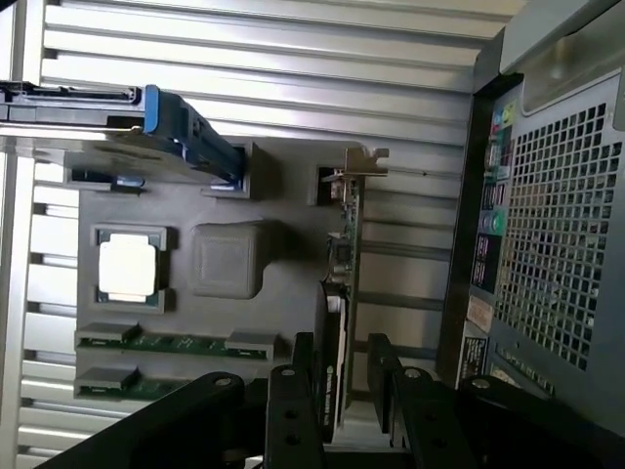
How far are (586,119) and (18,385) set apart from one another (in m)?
0.427

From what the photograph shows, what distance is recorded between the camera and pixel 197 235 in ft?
0.493

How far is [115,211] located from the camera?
0.967 ft

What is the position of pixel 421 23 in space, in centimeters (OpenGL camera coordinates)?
(8.2, 16.0, -28.4)

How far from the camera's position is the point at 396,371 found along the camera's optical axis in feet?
0.369

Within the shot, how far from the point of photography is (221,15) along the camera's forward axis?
29.0cm

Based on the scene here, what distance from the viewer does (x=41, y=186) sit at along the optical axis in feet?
0.990

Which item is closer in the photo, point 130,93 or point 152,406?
point 152,406

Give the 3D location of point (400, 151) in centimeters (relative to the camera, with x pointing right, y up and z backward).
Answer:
(6.7, 6.6, -29.1)

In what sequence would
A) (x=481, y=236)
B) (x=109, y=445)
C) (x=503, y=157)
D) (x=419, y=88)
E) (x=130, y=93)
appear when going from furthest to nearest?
(x=419, y=88), (x=481, y=236), (x=503, y=157), (x=130, y=93), (x=109, y=445)

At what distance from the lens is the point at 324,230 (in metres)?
0.290

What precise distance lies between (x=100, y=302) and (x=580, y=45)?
1.158 ft

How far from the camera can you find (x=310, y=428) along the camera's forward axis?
0.080 metres

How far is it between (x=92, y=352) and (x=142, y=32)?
243 millimetres

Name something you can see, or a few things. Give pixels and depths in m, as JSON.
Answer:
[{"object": "gpu", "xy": [345, 245], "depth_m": 0.226}]

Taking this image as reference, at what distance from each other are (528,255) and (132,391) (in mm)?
283

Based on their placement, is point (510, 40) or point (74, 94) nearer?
point (74, 94)

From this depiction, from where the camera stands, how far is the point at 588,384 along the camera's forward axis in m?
0.149
